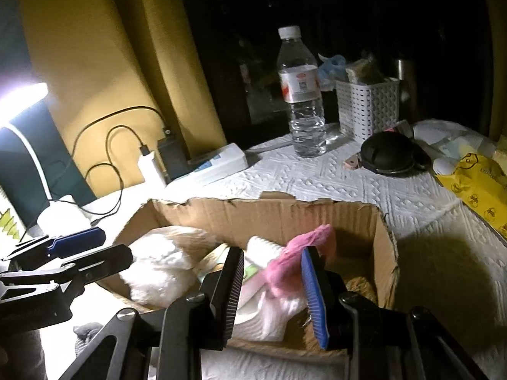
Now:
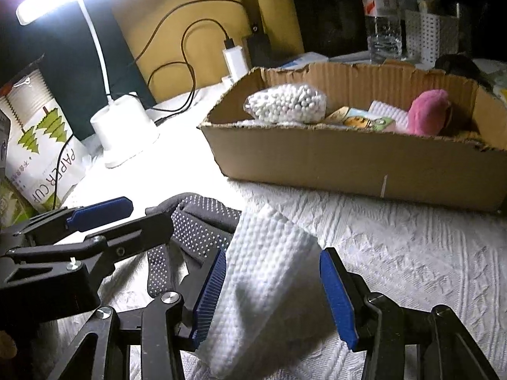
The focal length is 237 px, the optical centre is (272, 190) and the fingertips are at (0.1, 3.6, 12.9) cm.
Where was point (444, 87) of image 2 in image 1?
[333, 216]
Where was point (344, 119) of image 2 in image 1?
[214, 264]
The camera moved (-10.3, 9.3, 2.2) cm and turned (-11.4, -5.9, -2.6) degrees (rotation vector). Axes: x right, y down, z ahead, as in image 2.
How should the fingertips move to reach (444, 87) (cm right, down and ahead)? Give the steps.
Match in image 1: (333, 216)
Lens distortion: too large to triangulate
Depth ≈ 18.1 cm
Right of the camera ≈ 17.9 cm
Down from the camera ≈ -10.8 cm
From the fingertips = (right, down, depth) − fingertips = (17.9, -10.8, 18.1) − (0.1, 3.6, 12.9) = (17.8, -14.4, 5.2) cm
If I closed now, would that point be between the fingertips? no
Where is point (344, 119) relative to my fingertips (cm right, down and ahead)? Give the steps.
Match in image 1: (214, 264)
Lens distortion: too large to triangulate
Depth ≈ 20.7 cm
Right of the camera ≈ 6.7 cm
Down from the camera ≈ -6.7 cm
From the fingertips = (right, down, depth) − fingertips = (6.7, -6.7, 20.7) − (0.1, 3.6, 12.9) = (6.6, -10.3, 7.8) cm
If I closed now, would that point be between the fingertips? no
